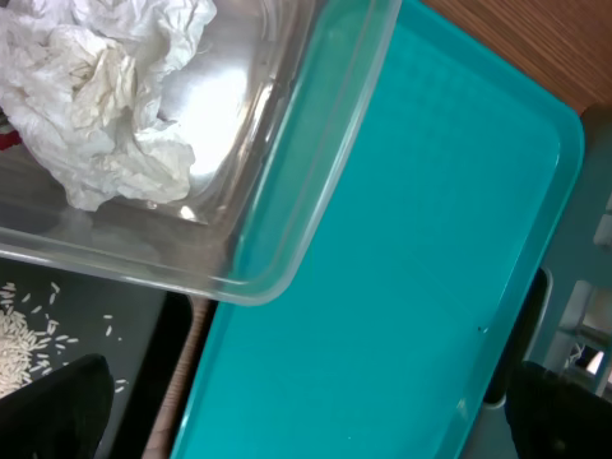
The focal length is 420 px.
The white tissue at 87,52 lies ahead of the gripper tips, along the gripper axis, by 12cm.
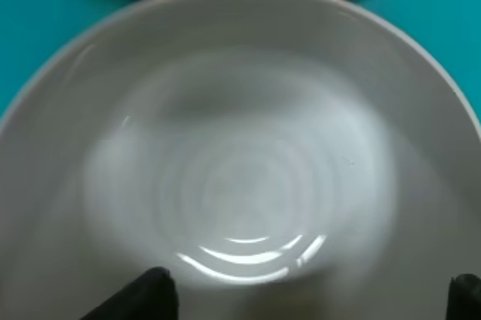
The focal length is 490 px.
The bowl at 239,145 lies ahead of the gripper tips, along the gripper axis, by 6cm.
